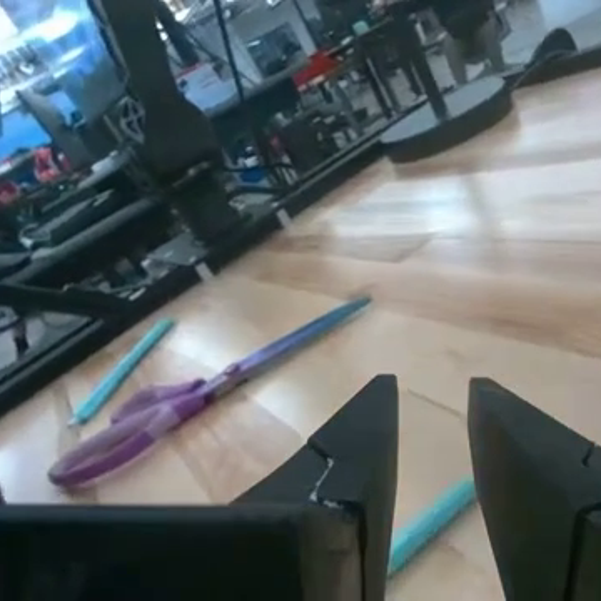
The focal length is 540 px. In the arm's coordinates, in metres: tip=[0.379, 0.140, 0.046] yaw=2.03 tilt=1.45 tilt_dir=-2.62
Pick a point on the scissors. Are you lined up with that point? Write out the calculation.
Scissors: at (182, 401)
Going straight down, the gripper lands at: (537, 593)
Error right in the picture ≈ -0.169 m
Error up in the picture ≈ 0.158 m
Picture right, in the arm's axes = (cos(yaw), sin(yaw)) = (cos(2.03), sin(2.03)) = (-0.443, 0.896)
Picture up, in the arm's axes = (-sin(yaw), cos(yaw)) = (-0.896, -0.443)
Move = error right × picture right + error up × picture up = -0.169 × (-0.443, 0.896) + 0.158 × (-0.896, -0.443) = (-0.067, -0.221) m
Goal = tip + move = (0.379, 0.140) + (-0.067, -0.221) = (0.312, -0.081) m
Length of the move = √((-0.067)² + (-0.221)²) = 0.231 m
Lined up (within 0.02 m)? 0.231 ≥ 0.02, so no
